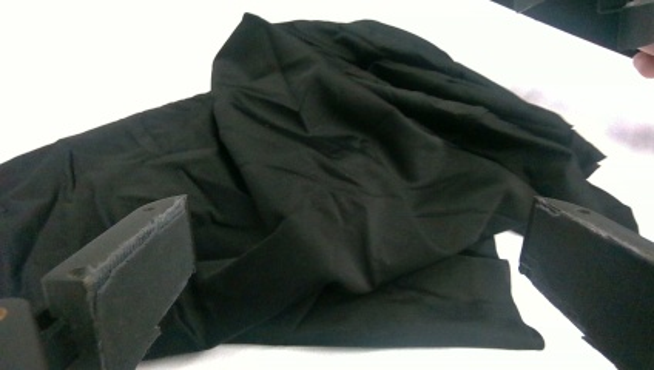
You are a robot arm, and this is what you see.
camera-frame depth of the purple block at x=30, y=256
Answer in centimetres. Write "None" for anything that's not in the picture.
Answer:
None
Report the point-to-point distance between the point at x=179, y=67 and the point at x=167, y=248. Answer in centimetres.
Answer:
approx. 19.6 cm
